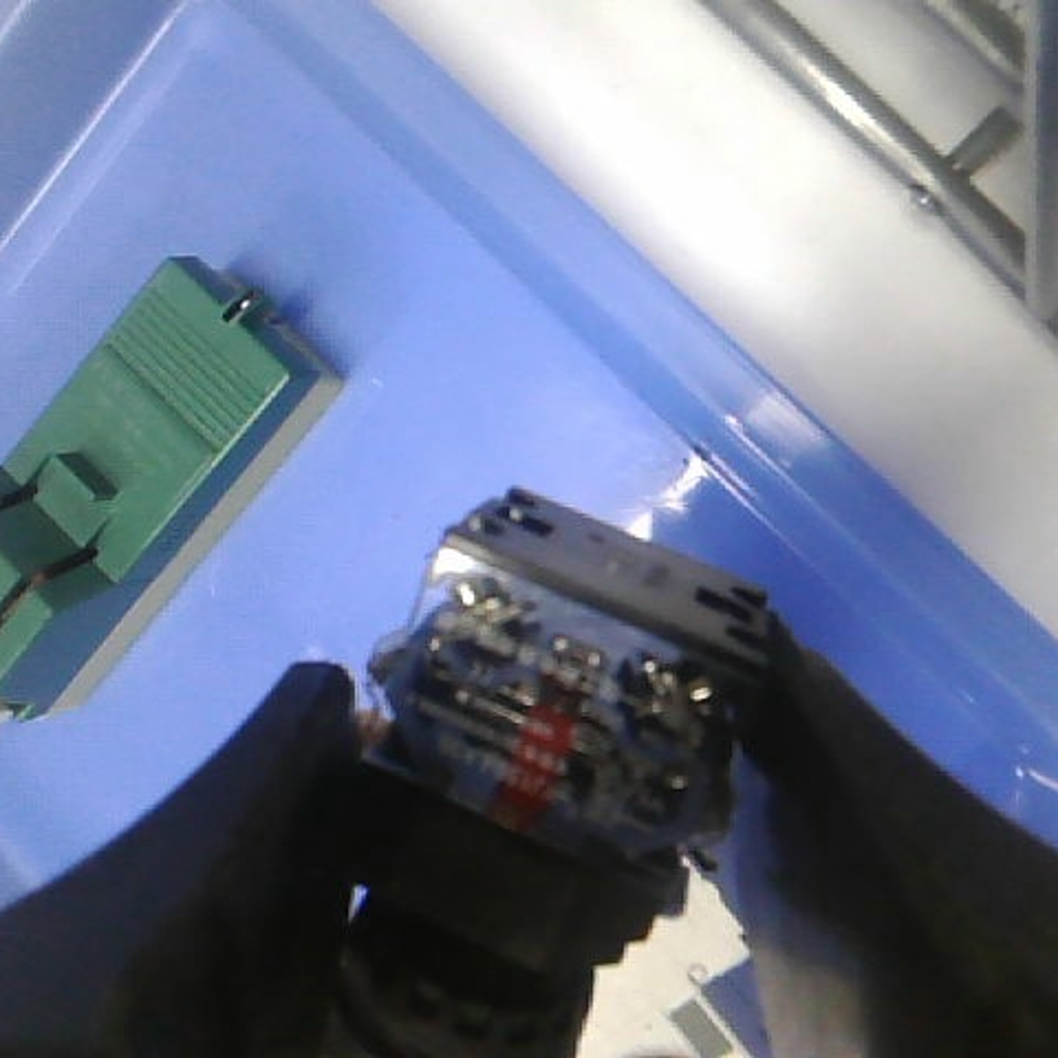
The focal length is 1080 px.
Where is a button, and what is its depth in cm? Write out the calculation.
Position in the image: (556, 706)
Opposite edges: (410, 615), (733, 750)
Apparent span = √((733 − 410)² + (750 − 615)²) = 350 px
Physical span ≈ 3.6 cm
Depth = focal length × physical span / apparent span = 1080 × 3.6 / 350 = 11.1 cm
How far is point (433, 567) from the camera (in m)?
0.113
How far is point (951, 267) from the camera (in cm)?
24.3
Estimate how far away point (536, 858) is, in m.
0.106
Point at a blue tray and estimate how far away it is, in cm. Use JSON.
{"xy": [503, 329], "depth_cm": 26.6}
